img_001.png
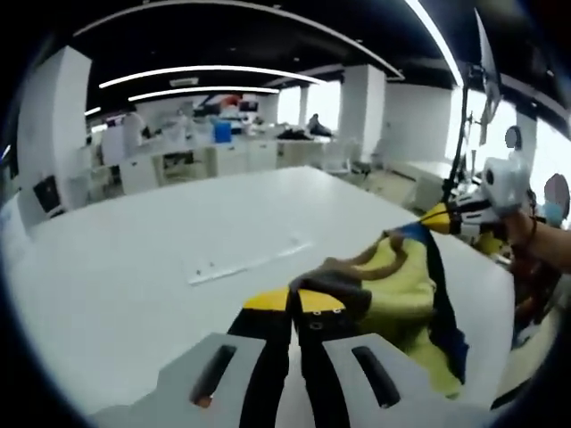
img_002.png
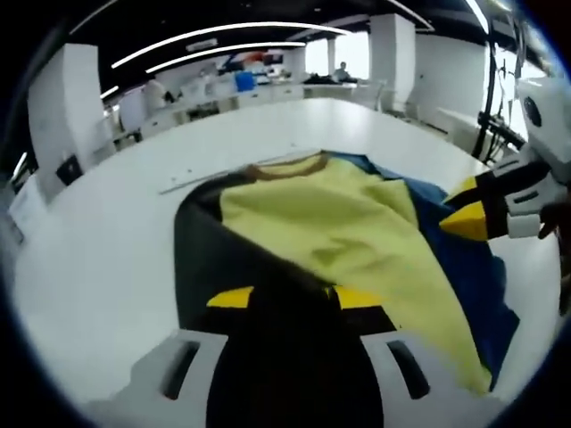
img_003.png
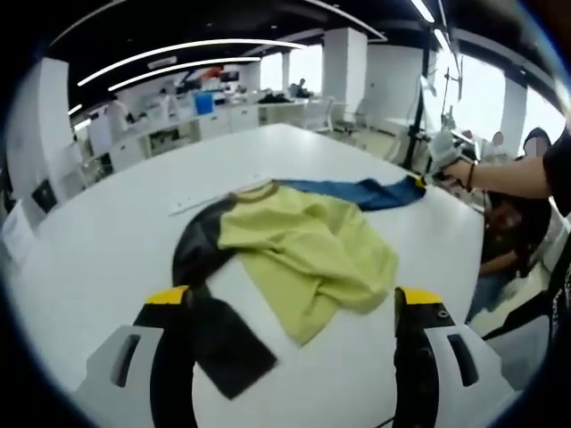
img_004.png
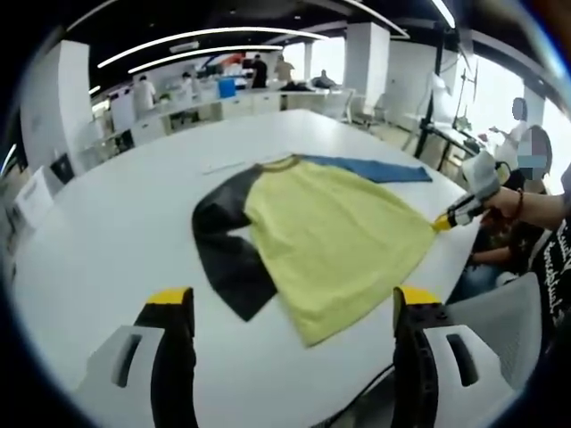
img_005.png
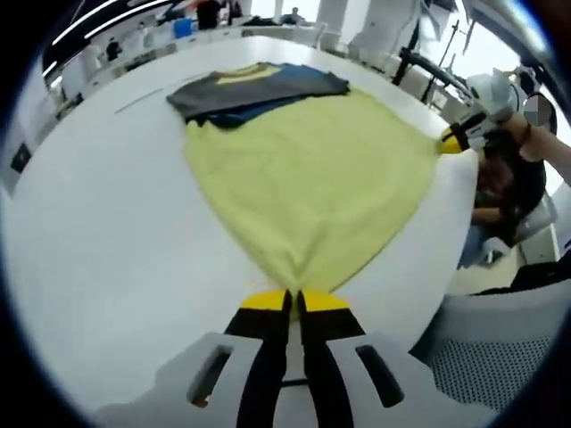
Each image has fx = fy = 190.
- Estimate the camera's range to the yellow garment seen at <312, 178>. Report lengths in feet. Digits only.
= 0.6
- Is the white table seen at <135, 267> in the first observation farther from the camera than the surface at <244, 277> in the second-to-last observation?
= Yes
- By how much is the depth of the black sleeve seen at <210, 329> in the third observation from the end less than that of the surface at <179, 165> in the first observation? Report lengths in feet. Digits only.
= 11.1
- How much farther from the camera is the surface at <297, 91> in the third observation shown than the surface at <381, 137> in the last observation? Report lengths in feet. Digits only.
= 11.3
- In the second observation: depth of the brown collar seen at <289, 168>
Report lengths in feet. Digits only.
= 0.9
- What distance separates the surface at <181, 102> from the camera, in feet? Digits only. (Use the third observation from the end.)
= 5.4
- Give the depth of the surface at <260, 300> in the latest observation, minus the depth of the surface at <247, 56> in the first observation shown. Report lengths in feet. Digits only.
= -10.8
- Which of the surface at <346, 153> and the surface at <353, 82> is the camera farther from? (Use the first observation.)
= surface at <353, 82>
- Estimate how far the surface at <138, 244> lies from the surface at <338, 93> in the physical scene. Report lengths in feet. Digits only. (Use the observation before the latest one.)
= 9.3
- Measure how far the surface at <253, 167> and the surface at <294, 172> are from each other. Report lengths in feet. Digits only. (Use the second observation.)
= 0.2
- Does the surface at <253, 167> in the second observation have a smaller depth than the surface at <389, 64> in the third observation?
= Yes
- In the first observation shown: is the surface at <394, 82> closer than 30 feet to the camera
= Yes
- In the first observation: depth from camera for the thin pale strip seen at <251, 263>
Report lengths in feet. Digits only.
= 1.2
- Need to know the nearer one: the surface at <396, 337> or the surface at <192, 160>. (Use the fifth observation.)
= surface at <396, 337>
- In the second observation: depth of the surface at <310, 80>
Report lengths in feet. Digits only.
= 6.8
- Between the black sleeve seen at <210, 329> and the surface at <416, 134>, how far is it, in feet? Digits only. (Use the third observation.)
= 3.1
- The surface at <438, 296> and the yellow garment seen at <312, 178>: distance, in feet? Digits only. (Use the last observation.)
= 0.5
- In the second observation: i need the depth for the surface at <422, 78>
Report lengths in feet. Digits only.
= 9.2
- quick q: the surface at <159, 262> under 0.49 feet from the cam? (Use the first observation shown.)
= No
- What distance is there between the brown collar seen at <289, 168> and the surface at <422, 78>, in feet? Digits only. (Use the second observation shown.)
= 16.4
